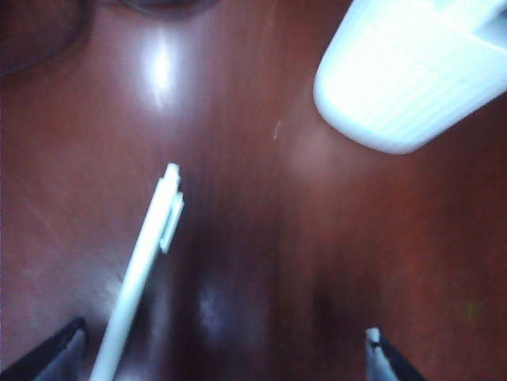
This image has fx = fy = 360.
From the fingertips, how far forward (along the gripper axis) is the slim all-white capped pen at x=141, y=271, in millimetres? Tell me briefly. Around 68 mm forward.
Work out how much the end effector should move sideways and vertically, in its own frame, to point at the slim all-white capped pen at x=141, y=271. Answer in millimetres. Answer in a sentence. Move the gripper 49 mm left and 38 mm down.
